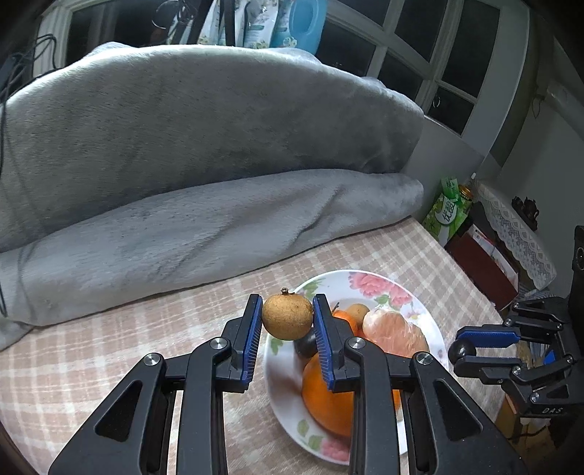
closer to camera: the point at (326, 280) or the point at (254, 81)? point at (254, 81)
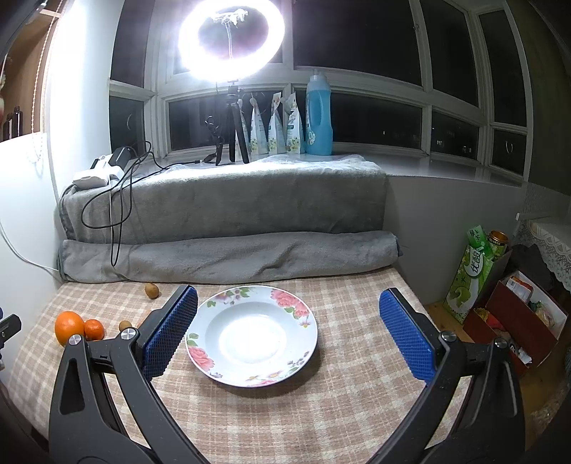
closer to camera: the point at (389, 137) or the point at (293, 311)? point at (293, 311)
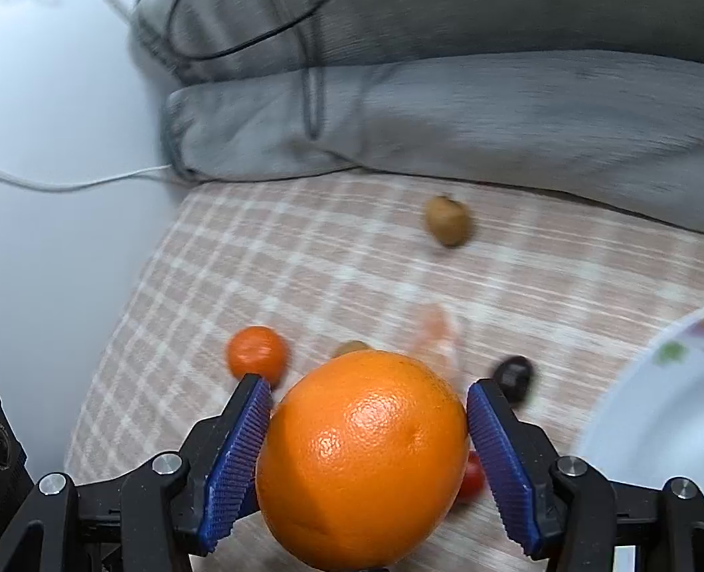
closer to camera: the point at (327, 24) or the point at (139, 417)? point at (327, 24)
